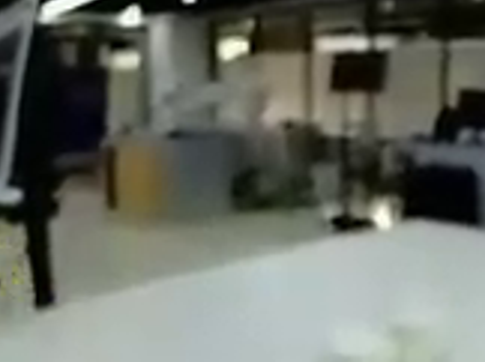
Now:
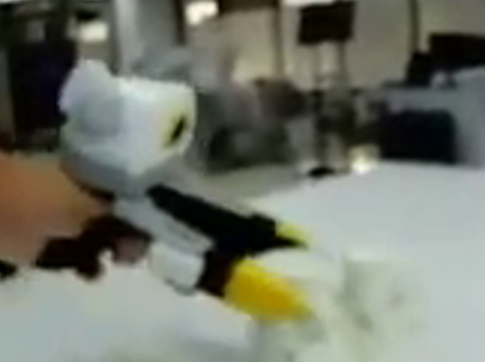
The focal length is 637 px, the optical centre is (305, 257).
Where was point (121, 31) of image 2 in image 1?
[153, 62]
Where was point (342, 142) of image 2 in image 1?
[366, 190]
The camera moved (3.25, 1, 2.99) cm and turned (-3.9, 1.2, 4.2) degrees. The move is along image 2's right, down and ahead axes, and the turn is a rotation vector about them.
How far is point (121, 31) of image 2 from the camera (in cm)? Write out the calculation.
Match in image 1: (153, 62)
Lens distortion: too large to triangulate
Depth by eye ≈ 538.6 cm
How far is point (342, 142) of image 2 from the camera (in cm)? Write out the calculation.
Match in image 1: (366, 190)
Lens distortion: small
With the camera's turn undone = (366, 190) rotated by (3.9, -1.2, -4.2) degrees = (346, 142)
Parallax in x = 346 - 342 = 4 px, too small to triangulate
Depth by eye ≈ 563.0 cm
